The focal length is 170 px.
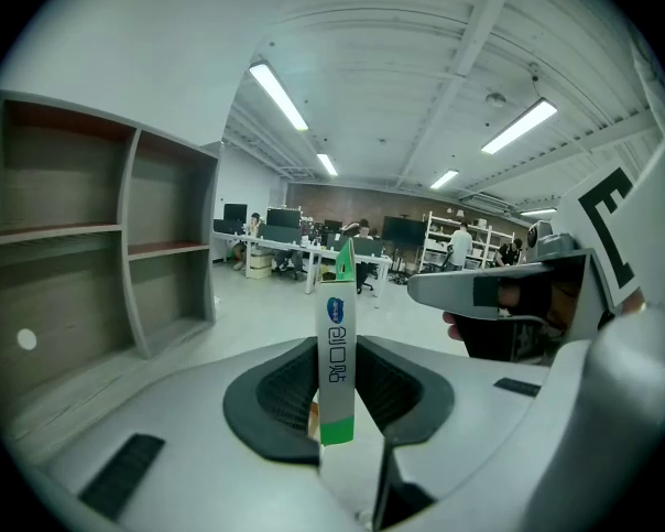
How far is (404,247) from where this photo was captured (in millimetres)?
4611

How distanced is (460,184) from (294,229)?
4.435 meters

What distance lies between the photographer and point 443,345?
5.601 feet

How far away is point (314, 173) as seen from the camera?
4549 millimetres

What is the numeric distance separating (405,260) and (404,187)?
215.8cm

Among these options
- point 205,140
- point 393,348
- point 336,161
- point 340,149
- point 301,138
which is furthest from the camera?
point 336,161

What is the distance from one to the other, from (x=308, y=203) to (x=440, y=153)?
375.0 cm

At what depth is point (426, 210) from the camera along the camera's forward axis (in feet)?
14.390

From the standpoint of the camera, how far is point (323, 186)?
187.98 inches

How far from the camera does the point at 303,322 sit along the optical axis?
1858 mm

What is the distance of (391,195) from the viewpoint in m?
4.509

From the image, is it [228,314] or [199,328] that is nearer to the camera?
[199,328]

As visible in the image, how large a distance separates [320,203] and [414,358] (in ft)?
17.063

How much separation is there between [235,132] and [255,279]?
286.9 cm

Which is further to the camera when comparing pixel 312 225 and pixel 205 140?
pixel 312 225

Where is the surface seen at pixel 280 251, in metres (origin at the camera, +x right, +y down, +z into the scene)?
(-1.004, -0.272, 3.097)

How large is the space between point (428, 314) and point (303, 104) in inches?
147.46

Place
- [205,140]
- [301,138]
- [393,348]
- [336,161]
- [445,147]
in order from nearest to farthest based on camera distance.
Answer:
1. [393,348]
2. [205,140]
3. [445,147]
4. [301,138]
5. [336,161]

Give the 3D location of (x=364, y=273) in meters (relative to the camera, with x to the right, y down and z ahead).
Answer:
(0.582, 0.140, 2.949)

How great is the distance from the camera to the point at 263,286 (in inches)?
101.52

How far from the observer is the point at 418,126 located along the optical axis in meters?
1.835

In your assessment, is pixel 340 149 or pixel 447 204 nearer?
pixel 340 149

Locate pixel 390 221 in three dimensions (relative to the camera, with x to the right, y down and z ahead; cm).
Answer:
(165.6, -125.2, 451.9)
